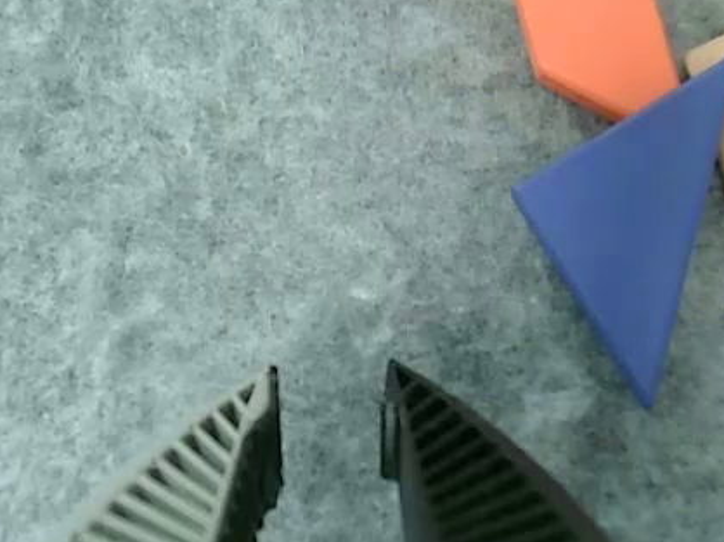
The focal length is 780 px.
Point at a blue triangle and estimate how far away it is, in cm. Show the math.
Pixel: (612, 212)
Endpoints: (517, 187), (695, 231)
Apparent span = √((695 − 517)² + (231 − 187)²) = 183 px
Physical span ≈ 3.3 cm
Distance from the camera = focal length × physical span ÷ apparent span = 780 × 3.3 ÷ 183 = 14.1 cm
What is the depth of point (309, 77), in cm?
16.6
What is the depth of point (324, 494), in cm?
14.7
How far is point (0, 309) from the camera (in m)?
0.16
